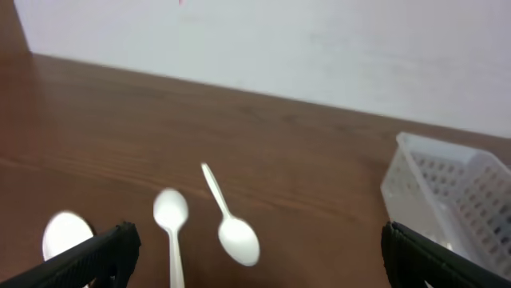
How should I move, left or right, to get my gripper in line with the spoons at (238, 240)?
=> left
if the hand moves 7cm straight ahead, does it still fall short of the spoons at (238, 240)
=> Yes.
